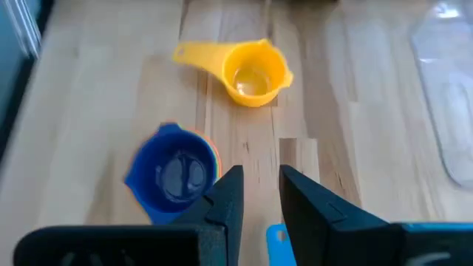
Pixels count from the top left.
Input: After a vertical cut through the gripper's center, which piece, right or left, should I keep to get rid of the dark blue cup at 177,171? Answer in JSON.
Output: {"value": "right"}
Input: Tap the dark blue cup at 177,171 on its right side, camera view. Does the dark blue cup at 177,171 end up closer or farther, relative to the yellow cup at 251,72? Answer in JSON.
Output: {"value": "farther"}
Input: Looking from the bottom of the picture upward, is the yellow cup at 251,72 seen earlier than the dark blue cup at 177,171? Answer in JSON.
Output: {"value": "no"}
